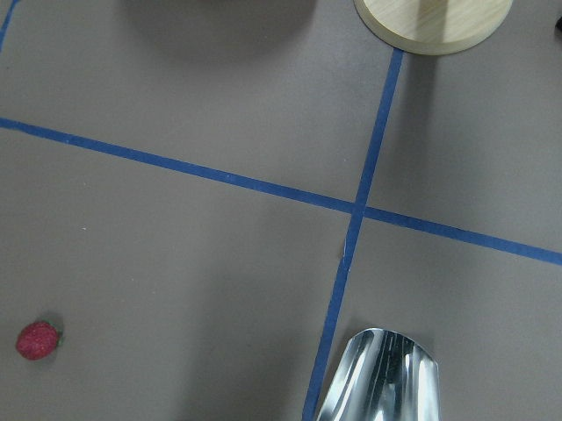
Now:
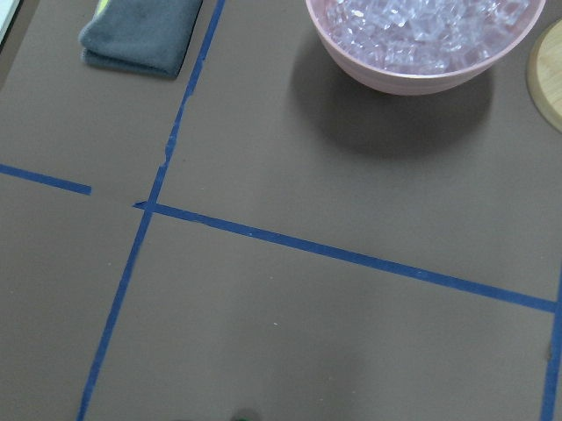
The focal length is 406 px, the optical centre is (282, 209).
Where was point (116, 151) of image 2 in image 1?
out of view
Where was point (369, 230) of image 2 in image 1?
[183, 135]
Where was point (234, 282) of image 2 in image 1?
[48, 189]
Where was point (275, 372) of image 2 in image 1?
[80, 274]
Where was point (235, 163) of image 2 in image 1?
[58, 70]
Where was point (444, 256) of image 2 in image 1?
[253, 160]
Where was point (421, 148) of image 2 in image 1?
[242, 55]
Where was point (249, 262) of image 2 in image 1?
[64, 169]
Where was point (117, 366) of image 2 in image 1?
out of view
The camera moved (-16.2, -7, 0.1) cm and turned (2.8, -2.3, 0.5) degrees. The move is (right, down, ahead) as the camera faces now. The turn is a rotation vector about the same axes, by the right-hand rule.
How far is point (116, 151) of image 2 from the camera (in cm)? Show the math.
Same point in image 1: out of view, so can't triangulate
Depth by eye ≈ 44.5 cm
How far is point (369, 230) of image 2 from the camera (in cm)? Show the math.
Same point in image 1: (183, 135)
Lens distortion: small
Without the rotation = (183, 135) rotated by (-2.8, 2.3, -0.5) degrees = (200, 157)
Disparity in x = 200 − 369 = -169 px
Pixels from centre = 200 − 282 = -82 px
Depth = (focal length × move right − pixels from centre × move ahead) ÷ disparity = (406 × (-16.2) − (-82) × 0.1) ÷ (-169) = (-6577.2 − (-8.2)) ÷ (-169) = -6569 ÷ (-169) = 38.9 cm
